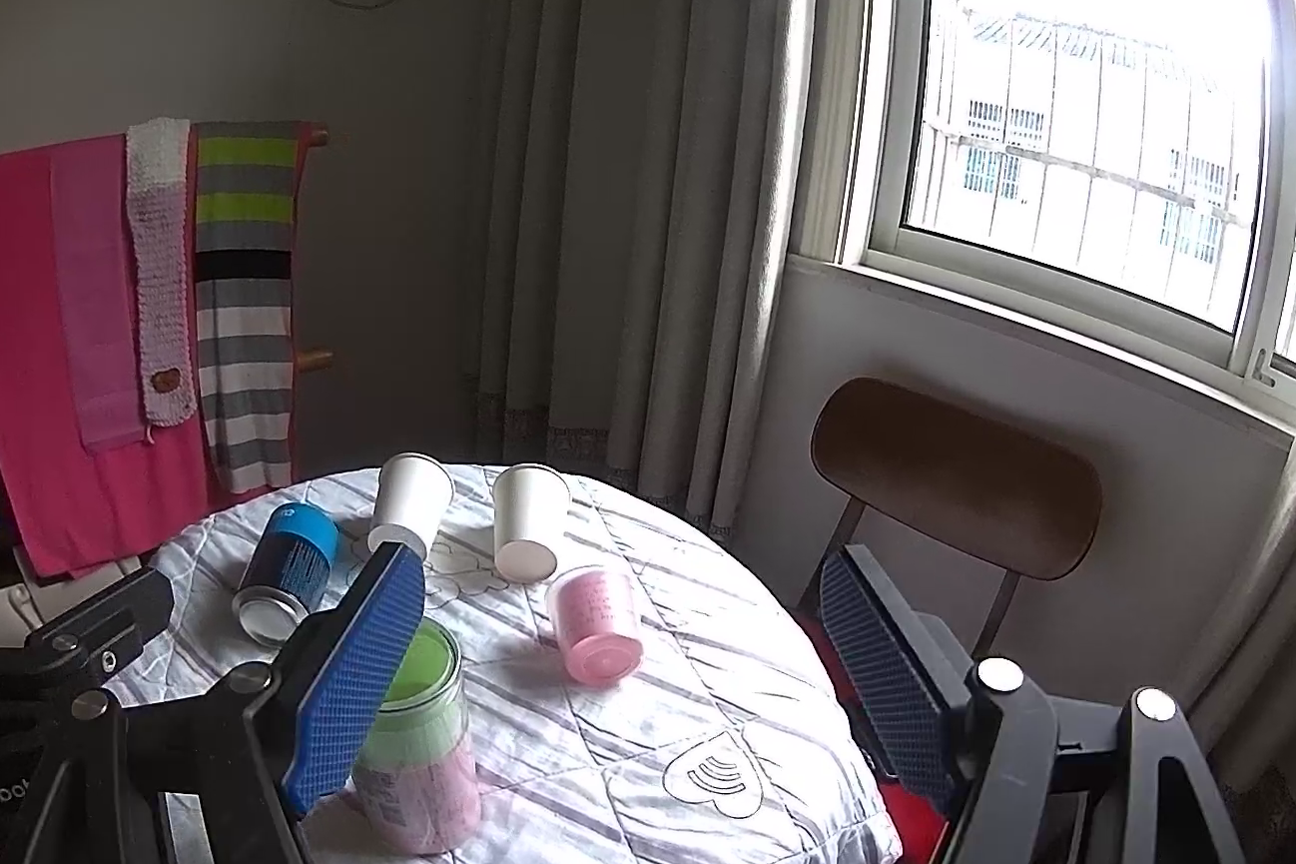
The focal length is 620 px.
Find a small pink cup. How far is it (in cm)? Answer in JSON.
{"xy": [594, 622], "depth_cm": 37.8}
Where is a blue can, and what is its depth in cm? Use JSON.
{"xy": [284, 581], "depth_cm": 36.2}
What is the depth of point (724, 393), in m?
0.977
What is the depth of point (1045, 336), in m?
0.676
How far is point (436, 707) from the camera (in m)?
0.223
